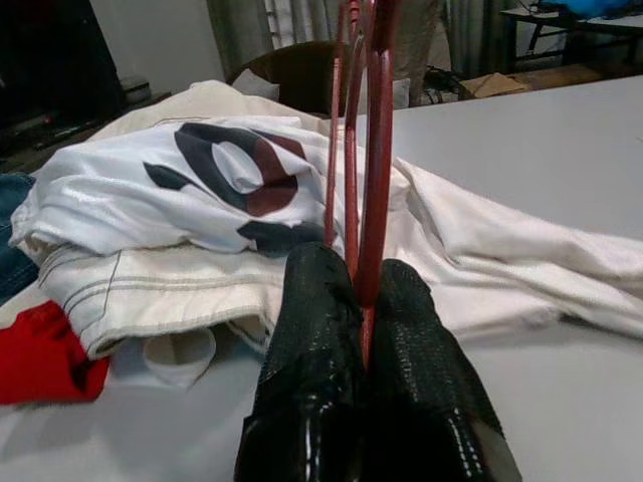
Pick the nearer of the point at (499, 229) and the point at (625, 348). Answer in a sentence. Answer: Of the point at (499, 229) and the point at (625, 348), the one in front from the camera's view is the point at (625, 348).
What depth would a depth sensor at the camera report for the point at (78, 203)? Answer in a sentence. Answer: The distance from the camera to the point at (78, 203) is 22.2 cm.
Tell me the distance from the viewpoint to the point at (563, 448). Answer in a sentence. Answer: The point at (563, 448) sits 15.9 cm from the camera.
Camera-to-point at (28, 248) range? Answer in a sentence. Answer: The camera sees the point at (28, 248) at a depth of 23.9 cm.
